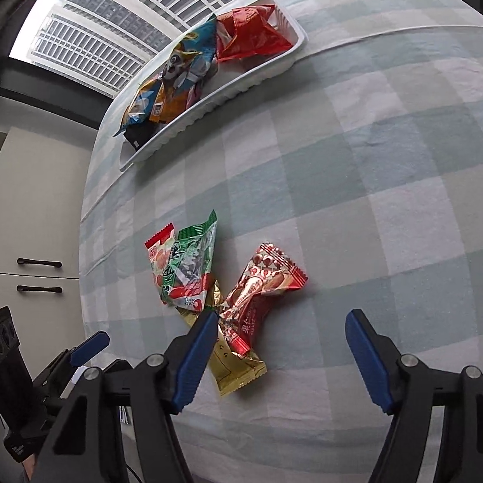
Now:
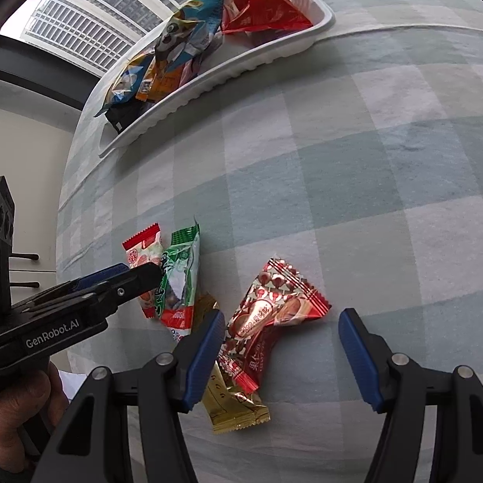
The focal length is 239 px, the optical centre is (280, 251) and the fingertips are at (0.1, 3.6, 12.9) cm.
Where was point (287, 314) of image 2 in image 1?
[272, 286]
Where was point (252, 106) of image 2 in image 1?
[245, 122]
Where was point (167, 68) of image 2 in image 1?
[174, 93]
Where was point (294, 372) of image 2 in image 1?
[284, 339]
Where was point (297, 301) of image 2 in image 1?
[282, 276]
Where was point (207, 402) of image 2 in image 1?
[213, 365]
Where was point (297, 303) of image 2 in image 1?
[282, 277]
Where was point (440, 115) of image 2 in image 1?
[401, 112]
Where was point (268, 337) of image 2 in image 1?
[258, 306]
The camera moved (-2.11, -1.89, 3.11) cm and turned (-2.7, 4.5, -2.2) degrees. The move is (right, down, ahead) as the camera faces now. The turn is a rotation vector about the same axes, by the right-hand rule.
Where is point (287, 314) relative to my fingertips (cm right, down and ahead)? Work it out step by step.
Same point in image 1: (272, 286)
Lens distortion: small
Without the rotation = (272, 286) rotated by (2.7, -4.5, 2.2) degrees = (252, 274)
Shift in y = 274 − 314 = -40 px
Pixels from centre = 274 − 251 = 23 px
Depth = (focal length × move down − pixels from centre × move ahead) / shift = (239 × (-1.89) − 23 × 3.11) / (-40) = (-451.71 − 71.53) / (-40) = -523.24 / (-40) = 13.1 cm
Right of the camera = (x − centre x) × depth / focal length = (287 − 280) × 13.1 / 239 = 0.4 cm
Down from the camera = (y − centre y) × depth / focal length = (314 − 251) × 13.1 / 239 = 3.5 cm
Offset = (right, down, depth) − fingertips = (0.4, 3.5, 13.1) − (0.1, 3.6, 12.9) = (0.3, -0.1, 0.2) cm
Between the fingers? yes
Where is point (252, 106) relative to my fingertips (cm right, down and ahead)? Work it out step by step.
Same point in image 1: (245, 122)
Lens distortion: large, but it mostly cancels out here
Without the rotation = (245, 122) rotated by (2.7, -4.5, 2.2) degrees = (230, 103)
Shift in x = 230 − 252 = -22 px
Pixels from centre = 230 − 280 = -50 px
Depth = (focal length × move right − pixels from centre × move ahead) / shift = (239 × (-2.11) − (-50) × 3.11) / (-22) = (-504.29 − (-155.5)) / (-22) = -348.79 / (-22) = 15.9 cm
Right of the camera ≈ -2.2 cm
Down from the camera ≈ -11.2 cm
Offset = (right, down, depth) − fingertips = (-2.2, -11.2, 15.9) − (0.1, 3.6, 12.9) = (-2.3, -14.8, 3.0) cm
Between the fingers? no
